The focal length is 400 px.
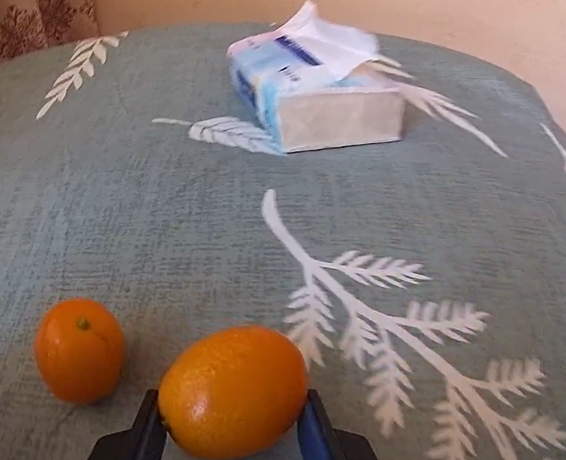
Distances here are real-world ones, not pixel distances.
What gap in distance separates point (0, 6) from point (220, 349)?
792mm

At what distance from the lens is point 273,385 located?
0.10m

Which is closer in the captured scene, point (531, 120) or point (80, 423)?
point (80, 423)

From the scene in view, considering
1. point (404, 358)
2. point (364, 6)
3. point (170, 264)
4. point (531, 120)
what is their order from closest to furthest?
point (404, 358) → point (170, 264) → point (531, 120) → point (364, 6)

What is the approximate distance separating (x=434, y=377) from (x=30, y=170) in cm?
28.1

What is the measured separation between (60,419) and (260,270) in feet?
0.36

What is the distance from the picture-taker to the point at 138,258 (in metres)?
0.19

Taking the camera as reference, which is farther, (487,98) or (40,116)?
(487,98)

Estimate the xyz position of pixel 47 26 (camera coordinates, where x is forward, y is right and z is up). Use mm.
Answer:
(792, -555, 549)

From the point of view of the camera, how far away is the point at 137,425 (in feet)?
0.29

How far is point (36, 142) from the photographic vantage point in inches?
10.88

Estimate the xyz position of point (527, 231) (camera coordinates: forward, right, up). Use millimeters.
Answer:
(217, 152, 6)

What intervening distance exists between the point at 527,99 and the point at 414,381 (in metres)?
0.38

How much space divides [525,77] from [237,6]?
822mm

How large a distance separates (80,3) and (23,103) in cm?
70.7

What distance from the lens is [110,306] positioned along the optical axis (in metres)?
0.17

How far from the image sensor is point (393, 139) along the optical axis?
0.894 feet

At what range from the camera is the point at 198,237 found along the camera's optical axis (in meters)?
0.20

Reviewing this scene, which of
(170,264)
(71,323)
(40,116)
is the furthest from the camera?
(40,116)

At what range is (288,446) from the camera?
0.12 metres

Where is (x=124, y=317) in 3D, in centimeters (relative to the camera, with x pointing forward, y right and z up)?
(16.1, -6.9, -3.7)

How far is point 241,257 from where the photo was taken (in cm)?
18.9
